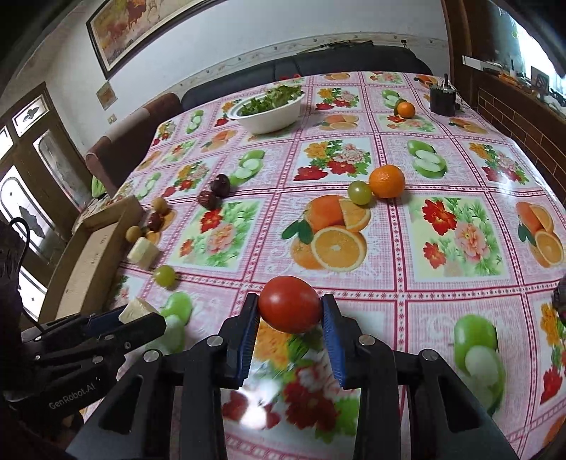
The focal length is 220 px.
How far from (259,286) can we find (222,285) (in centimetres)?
3.6

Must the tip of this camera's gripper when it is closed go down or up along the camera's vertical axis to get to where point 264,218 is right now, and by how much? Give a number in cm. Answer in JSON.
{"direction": "up", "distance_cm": 6.2}

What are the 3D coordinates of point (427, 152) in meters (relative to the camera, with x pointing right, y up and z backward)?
(0.184, 0.121, -0.228)

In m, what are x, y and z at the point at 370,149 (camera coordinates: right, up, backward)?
(0.108, 0.125, -0.257)

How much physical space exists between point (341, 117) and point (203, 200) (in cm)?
28.9

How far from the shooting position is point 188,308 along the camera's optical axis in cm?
17.7

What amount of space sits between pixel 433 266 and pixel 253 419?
0.170 m

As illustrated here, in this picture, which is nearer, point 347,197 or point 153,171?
point 347,197

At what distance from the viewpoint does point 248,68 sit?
3.989 feet

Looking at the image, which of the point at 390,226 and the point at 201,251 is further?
the point at 201,251

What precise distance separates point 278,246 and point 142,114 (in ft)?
5.734

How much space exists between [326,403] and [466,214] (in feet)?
0.666

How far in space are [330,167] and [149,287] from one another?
0.843 ft

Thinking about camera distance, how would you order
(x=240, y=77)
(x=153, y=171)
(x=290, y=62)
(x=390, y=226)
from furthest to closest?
(x=240, y=77) → (x=290, y=62) → (x=153, y=171) → (x=390, y=226)

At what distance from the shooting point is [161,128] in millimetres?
528

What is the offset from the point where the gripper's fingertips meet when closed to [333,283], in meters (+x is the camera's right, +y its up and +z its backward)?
(0.032, 0.006, -0.031)

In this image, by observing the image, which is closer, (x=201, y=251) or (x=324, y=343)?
(x=324, y=343)

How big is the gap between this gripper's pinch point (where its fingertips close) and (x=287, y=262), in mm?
58

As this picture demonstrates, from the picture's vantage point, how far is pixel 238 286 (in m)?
0.180

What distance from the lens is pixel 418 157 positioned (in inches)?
8.93

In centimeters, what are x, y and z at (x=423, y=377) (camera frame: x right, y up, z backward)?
(4.5, -4.5, -5.2)

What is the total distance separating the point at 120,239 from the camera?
0.250 meters

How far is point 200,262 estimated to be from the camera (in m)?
0.209

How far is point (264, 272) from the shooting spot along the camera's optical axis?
0.600 ft

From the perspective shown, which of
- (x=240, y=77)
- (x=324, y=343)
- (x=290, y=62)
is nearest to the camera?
(x=324, y=343)

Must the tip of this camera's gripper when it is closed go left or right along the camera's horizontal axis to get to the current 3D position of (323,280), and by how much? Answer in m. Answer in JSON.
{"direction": "right", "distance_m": 0.025}

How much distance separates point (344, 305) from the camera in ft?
0.483
